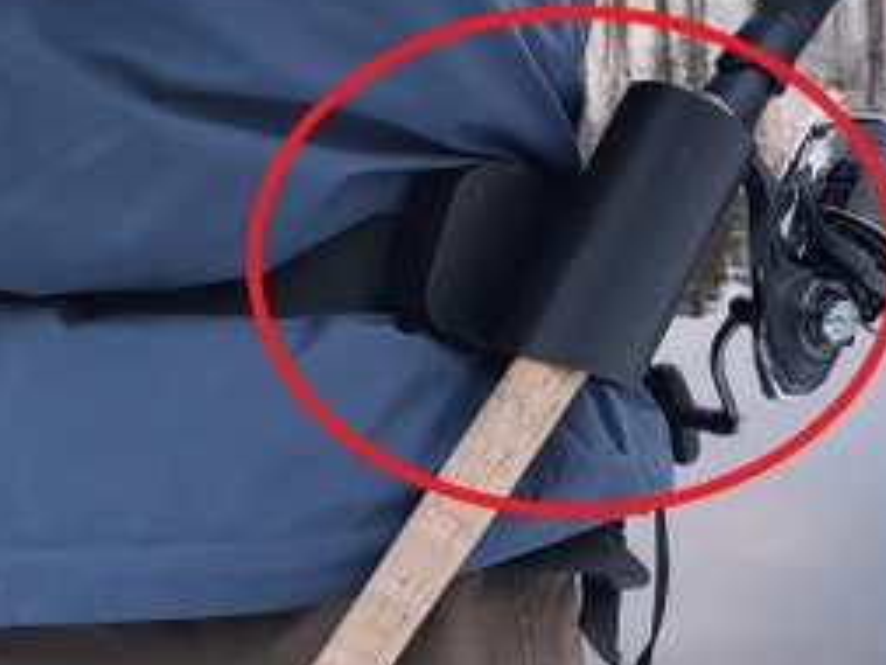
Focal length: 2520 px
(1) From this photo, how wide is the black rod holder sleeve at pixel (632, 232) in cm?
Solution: 5.0
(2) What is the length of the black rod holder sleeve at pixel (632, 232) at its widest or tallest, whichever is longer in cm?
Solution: 10.9
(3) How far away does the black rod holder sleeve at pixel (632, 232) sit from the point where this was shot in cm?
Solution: 87.9
